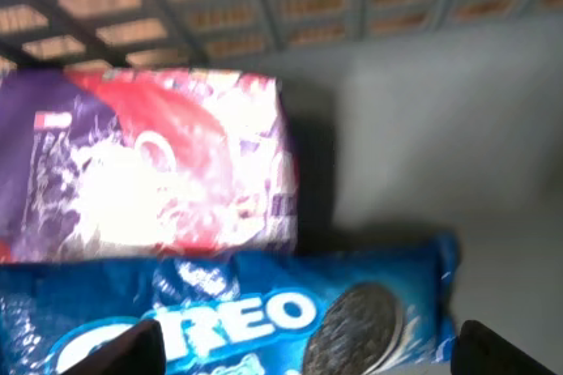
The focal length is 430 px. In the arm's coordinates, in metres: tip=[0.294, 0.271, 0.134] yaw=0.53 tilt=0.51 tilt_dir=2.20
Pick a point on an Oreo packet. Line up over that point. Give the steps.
Oreo packet: at (284, 324)
Where the gripper would land: (311, 296)
Offset right in the picture ~ -0.009 m
Offset up in the picture ~ -0.010 m
Picture right, in the arm's axes = (cos(yaw), sin(yaw)) = (cos(0.53), sin(0.53)) = (0.863, 0.506)
Picture up, in the arm's axes = (-sin(yaw), cos(yaw)) = (-0.506, 0.863)
Move = offset right * picture right + offset up * picture up = -0.009 * (0.863, 0.506) + (-0.010) * (-0.506, 0.863) = (-0.003, -0.013) m
New position = tip + move = (0.294, 0.271) + (-0.003, -0.013) = (0.291, 0.258) m
Distance to move = sqrt((-0.003)**2 + (-0.013)**2) = 0.013 m
Lined up before moving (within 0.02 m)? 0.013 < 0.02, so yes
